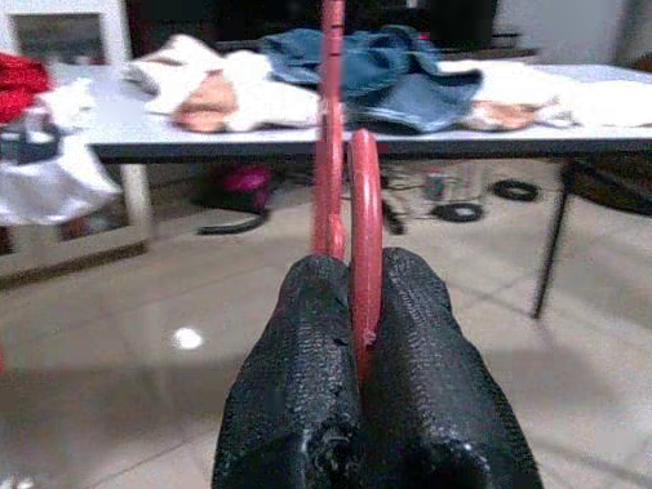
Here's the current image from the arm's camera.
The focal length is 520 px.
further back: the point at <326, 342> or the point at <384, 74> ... the point at <384, 74>
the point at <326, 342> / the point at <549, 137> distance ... 66.2 cm
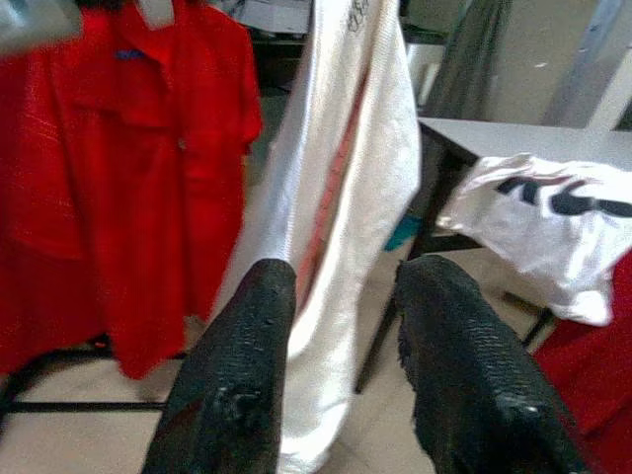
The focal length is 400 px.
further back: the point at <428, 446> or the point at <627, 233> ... the point at <627, 233>
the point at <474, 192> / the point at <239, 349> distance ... 54.0 cm
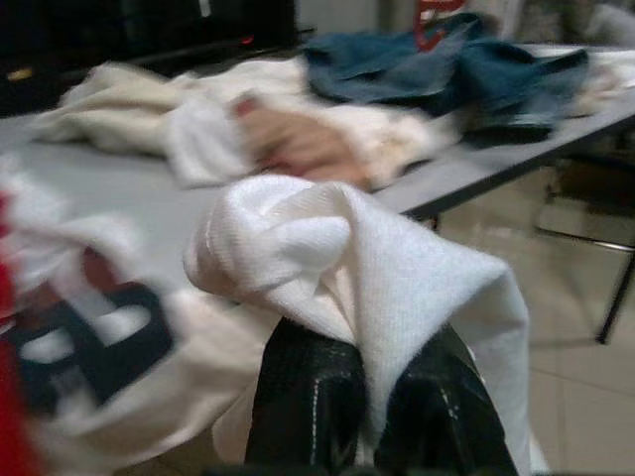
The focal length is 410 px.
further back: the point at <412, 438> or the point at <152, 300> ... the point at <152, 300>
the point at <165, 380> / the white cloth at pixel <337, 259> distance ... 19.4 cm
